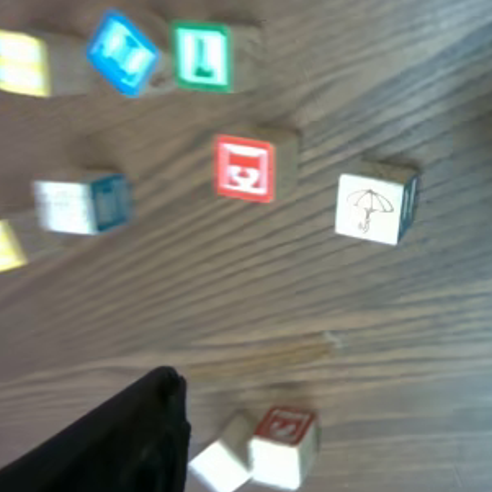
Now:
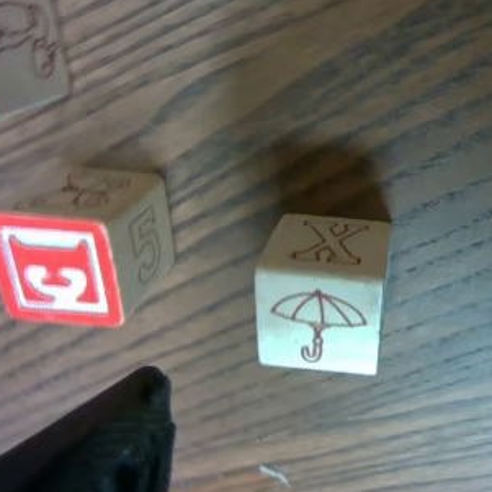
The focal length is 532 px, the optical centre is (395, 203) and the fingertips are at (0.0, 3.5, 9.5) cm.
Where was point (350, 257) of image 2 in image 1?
[390, 177]
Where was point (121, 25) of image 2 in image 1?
[294, 56]
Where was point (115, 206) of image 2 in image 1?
[276, 140]
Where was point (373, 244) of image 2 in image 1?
[404, 174]
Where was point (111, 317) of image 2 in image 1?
[266, 197]
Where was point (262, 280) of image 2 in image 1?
[343, 180]
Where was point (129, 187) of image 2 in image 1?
[283, 134]
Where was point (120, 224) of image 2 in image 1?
[278, 149]
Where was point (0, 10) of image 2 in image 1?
[245, 43]
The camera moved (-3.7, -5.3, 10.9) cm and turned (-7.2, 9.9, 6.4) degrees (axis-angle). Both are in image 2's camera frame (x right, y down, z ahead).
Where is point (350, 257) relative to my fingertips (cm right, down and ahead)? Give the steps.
Same point in image 1: (390, 177)
Lens distortion: small
With the camera's turn undone = (390, 177) rotated by (7.2, -9.9, -6.4) degrees = (290, 114)
Shift in y = 114 - 257 = -143 px
Pixels from centre = 114 - 203 = -89 px
Depth = (focal length * move down - pixels from centre * move ahead) / shift = (532 * (-5.3) - (-89) * 10.9) / (-143) = (-2819.6 - (-970.1)) / (-143) = -1849.5 / (-143) = 12.9 cm
Right of the camera = (x - centre x) * depth / focal length = (350 - 395) * 12.9 / 532 = -1.1 cm
Down from the camera = (y - centre y) * depth / focal length = (257 - 203) * 12.9 / 532 = 1.3 cm
From the fingertips = (right, down, depth) - fingertips = (-1.1, 1.3, 12.9) - (0.0, 3.5, 9.5) = (-1.1, -2.2, 3.4) cm
Between the fingers? no
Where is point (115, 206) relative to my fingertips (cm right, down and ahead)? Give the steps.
Same point in image 1: (276, 140)
Lens distortion: small
With the camera's turn undone = (276, 140) rotated by (7.2, -9.9, -6.4) degrees = (160, 85)
Shift in y = 85 - 206 = -121 px
Pixels from centre = 85 - 203 = -118 px
Depth = (focal length * move down - pixels from centre * move ahead) / shift = (532 * (-5.3) - (-118) * 10.9) / (-121) = (-2819.6 - (-1286.2)) / (-121) = -1533.4 / (-121) = 12.7 cm
Right of the camera = (x - centre x) * depth / focal length = (115 - 395) * 12.7 / 532 = -6.7 cm
Down from the camera = (y - centre y) * depth / focal length = (206 - 203) * 12.7 / 532 = 0.1 cm
From the fingertips = (right, down, depth) - fingertips = (-6.7, 0.1, 12.7) - (0.0, 3.5, 9.5) = (-6.7, -3.4, 3.2) cm
Between the fingers? no
